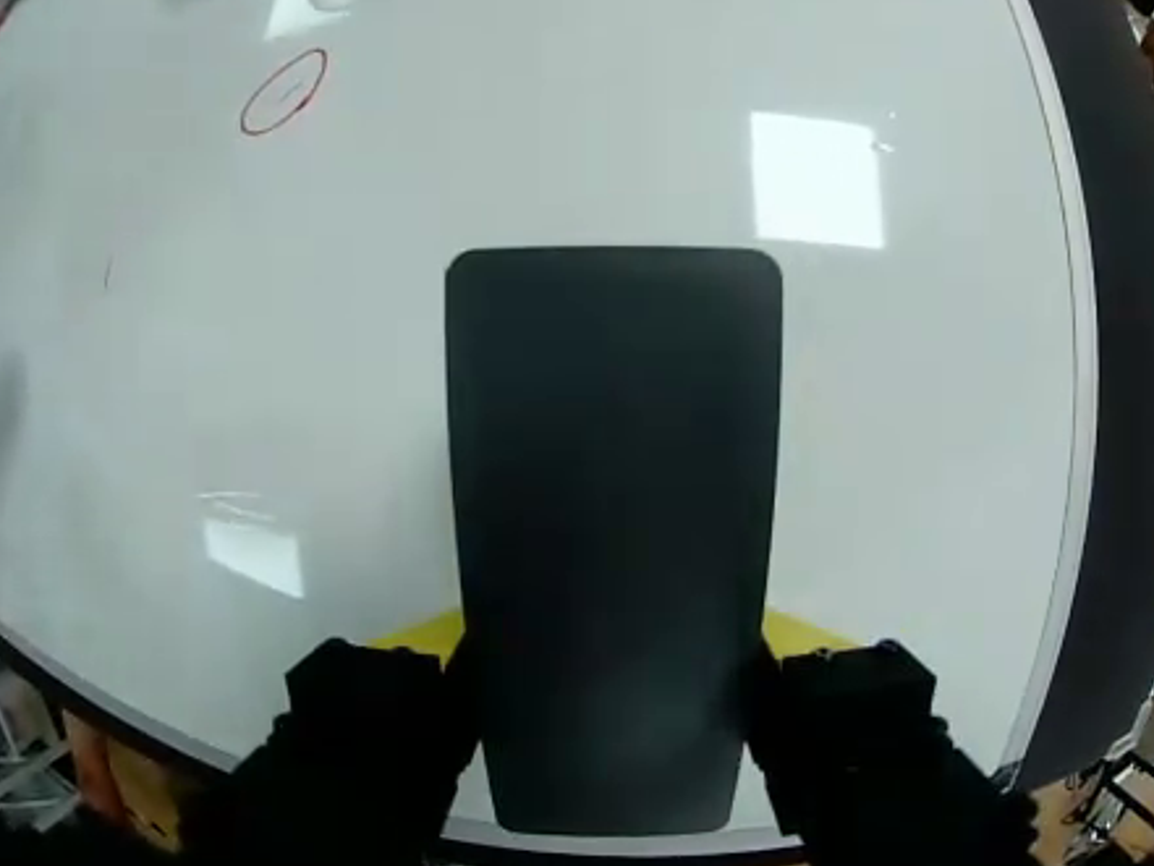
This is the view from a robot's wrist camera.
* **the eraser width (real):** 1.9 inches
